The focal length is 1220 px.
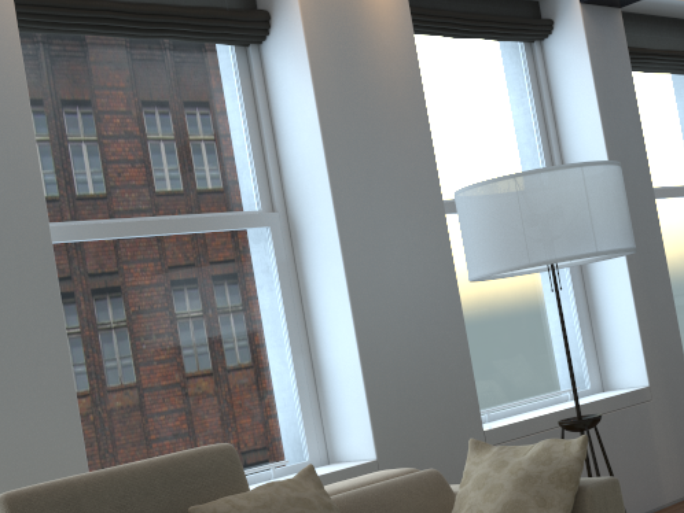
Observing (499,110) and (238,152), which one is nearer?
(238,152)

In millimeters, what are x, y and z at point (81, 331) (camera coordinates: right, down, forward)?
(-1010, 294, 4909)

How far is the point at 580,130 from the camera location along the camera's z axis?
6.93 metres

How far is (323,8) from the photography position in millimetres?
5572

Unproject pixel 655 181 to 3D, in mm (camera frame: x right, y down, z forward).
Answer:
(2026, -486, 7720)

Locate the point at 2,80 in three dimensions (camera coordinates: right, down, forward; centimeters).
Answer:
(-120, -63, 450)

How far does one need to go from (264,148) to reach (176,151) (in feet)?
1.51

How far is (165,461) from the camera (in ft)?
12.6

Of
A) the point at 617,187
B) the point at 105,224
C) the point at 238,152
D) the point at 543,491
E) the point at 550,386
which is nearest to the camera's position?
the point at 543,491

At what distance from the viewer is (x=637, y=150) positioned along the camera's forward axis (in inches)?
276

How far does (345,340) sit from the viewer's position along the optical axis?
5.43 m

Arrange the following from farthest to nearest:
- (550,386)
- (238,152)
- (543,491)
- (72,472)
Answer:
1. (550,386)
2. (238,152)
3. (72,472)
4. (543,491)

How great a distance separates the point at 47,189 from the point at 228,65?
112 centimetres

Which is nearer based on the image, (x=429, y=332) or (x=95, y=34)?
(x=95, y=34)

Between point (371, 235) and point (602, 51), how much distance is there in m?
2.24

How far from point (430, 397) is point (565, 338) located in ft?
3.01

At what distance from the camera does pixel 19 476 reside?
4.29 meters

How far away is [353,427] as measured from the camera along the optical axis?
214 inches

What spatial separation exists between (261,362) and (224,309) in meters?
0.29

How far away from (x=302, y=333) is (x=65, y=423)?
143 cm

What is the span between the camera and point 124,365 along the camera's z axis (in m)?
5.00

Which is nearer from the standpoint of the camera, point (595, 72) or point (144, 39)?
point (144, 39)

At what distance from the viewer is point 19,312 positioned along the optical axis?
440 centimetres
